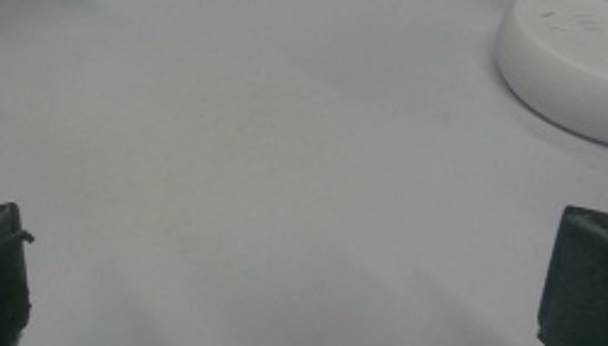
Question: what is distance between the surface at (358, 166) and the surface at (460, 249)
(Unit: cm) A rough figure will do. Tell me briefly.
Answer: Close to 5 cm.

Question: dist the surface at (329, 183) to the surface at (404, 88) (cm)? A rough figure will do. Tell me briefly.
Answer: It comes to 8 cm.

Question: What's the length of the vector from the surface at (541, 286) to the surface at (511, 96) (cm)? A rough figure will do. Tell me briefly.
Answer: It's about 11 cm.

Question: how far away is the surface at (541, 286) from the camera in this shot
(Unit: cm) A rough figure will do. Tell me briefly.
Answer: Close to 18 cm.

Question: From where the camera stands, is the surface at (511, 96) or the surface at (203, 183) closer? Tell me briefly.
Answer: The surface at (203, 183) is the nearer one.

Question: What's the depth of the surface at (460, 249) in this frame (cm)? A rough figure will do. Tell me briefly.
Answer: Depth: 19 cm.

